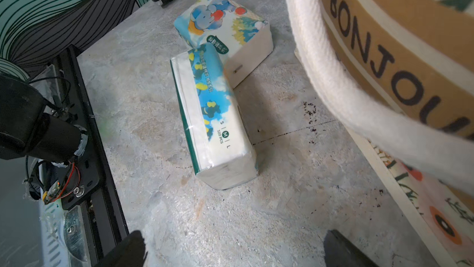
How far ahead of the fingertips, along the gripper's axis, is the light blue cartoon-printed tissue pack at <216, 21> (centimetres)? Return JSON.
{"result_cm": 26.7}

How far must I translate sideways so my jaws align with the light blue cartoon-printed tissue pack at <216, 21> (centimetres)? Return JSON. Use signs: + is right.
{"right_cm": -2.3}

